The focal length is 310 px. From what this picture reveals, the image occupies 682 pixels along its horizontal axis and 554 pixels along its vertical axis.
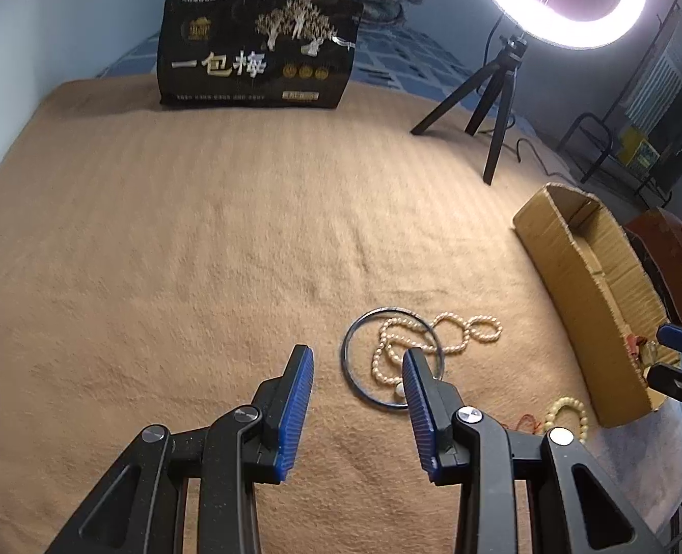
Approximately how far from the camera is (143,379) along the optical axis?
15.0 cm

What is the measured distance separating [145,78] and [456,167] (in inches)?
18.25

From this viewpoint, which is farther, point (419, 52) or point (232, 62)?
point (419, 52)

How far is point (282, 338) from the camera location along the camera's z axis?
188mm

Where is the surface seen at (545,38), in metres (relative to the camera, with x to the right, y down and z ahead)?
(0.239, -0.286, 0.230)

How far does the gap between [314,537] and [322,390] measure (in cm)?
9.0

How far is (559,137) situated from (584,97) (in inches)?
14.97

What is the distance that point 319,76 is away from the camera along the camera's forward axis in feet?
1.049

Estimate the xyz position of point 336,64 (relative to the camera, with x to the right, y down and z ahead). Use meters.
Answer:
(-0.008, -0.256, 0.317)

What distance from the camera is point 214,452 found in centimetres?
6.0

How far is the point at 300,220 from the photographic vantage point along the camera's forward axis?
0.802ft

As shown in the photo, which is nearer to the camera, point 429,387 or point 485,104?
point 429,387

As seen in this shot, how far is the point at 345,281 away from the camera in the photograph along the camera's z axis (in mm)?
222

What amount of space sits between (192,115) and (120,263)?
0.684 ft

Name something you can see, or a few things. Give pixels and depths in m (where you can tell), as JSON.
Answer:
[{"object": "dark blue bangle", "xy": [353, 329]}, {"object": "pearl necklace", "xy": [449, 334]}, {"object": "tripod", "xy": [495, 97]}, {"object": "black printed bag", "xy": [258, 51], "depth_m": 0.281}, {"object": "clothes rack", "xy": [660, 107]}]

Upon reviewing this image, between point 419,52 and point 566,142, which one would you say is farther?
point 566,142

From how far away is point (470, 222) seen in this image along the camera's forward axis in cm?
29.9

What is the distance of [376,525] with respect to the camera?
135 mm
